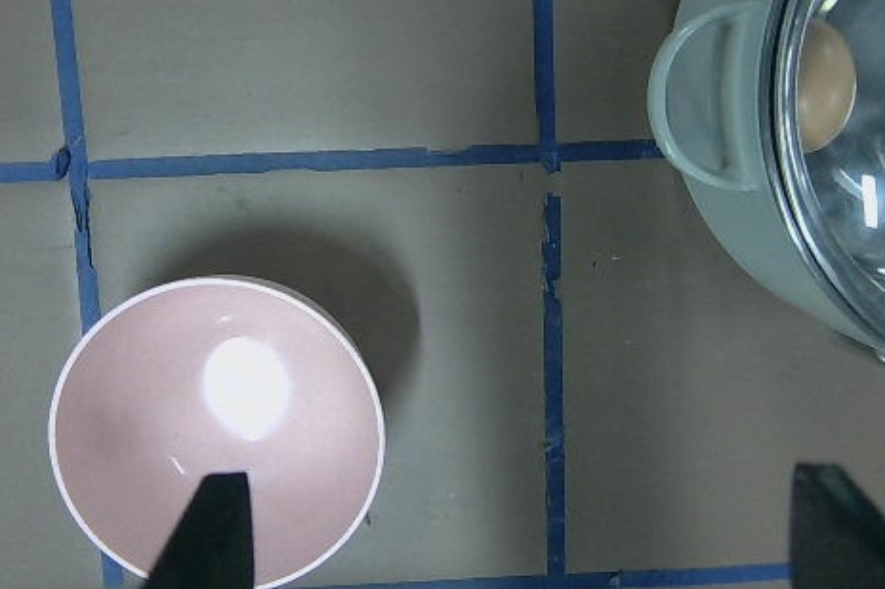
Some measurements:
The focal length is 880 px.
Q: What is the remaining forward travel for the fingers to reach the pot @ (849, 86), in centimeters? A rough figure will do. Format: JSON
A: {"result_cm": 23}
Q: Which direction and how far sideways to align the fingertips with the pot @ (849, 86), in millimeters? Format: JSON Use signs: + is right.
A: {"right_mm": 161}
